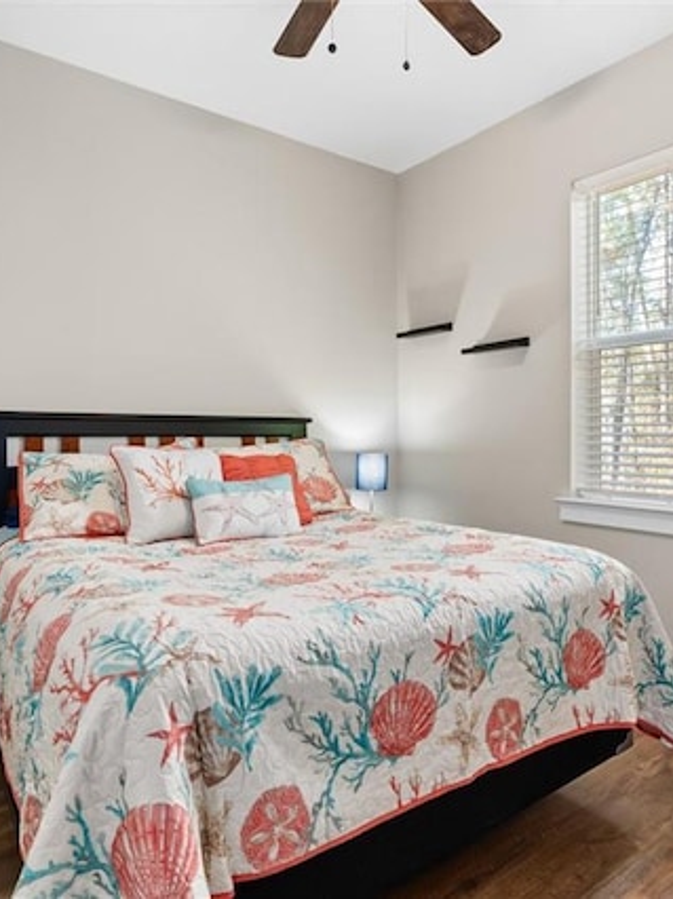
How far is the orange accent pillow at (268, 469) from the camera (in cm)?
273.2
